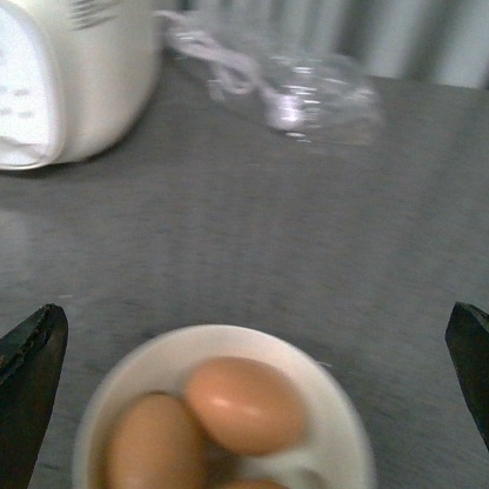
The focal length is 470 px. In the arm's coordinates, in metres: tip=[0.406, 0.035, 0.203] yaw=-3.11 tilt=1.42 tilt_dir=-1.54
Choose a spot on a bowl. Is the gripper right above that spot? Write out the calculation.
Bowl: at (333, 459)
Spot straight below the gripper: below the picture
Error right in the picture ≈ 0.051 m
Error up in the picture ≈ 0.026 m
Picture right, in the arm's axes = (cos(yaw), sin(yaw)) = (cos(-3.11), sin(-3.11)) = (-1.000, -0.032)
Picture up, in the arm's axes = (-sin(yaw), cos(yaw)) = (0.032, -1.000)
Move = error right × picture right + error up × picture up = 0.051 × (-1.000, -0.032) + 0.026 × (0.032, -1.000) = (-0.050, -0.028) m
Goal = tip + move = (0.406, 0.035) + (-0.050, -0.028) = (0.356, 0.007) m
Distance to move = √((-0.050)² + (-0.028)²) = 0.057 m
Lined up (within 0.02 m)? 0.057 ≥ 0.02, so no
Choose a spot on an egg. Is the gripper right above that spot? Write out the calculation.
Egg: at (249, 407)
Spot straight below the gripper: below the picture
Error right in the picture ≈ 0.013 m
Error up in the picture ≈ 0.044 m
Picture right, in the arm's axes = (cos(yaw), sin(yaw)) = (cos(-3.11), sin(-3.11)) = (-1.000, -0.032)
Picture up, in the arm's axes = (-sin(yaw), cos(yaw)) = (0.032, -1.000)
Move = error right × picture right + error up × picture up = 0.013 × (-1.000, -0.032) + 0.044 × (0.032, -1.000) = (-0.012, -0.044) m
Goal = tip + move = (0.406, 0.035) + (-0.012, -0.044) = (0.394, -0.009) m
Distance to move = √((-0.012)² + (-0.044)²) = 0.046 m
Lined up (within 0.02 m)? 0.046 ≥ 0.02, so no
